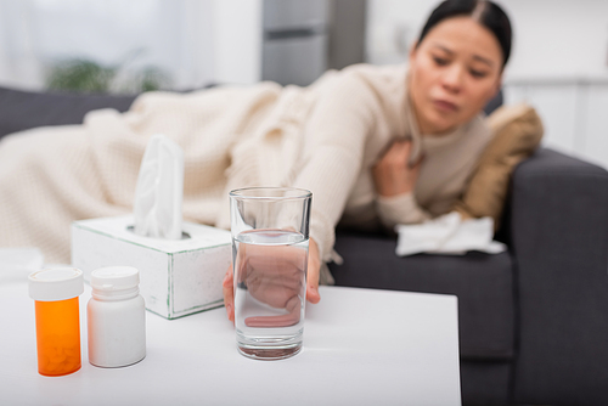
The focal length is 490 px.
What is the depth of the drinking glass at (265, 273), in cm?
44.8
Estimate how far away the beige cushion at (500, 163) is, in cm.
119.0
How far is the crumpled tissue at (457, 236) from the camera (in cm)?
105.4
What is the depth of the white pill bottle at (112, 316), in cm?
41.9
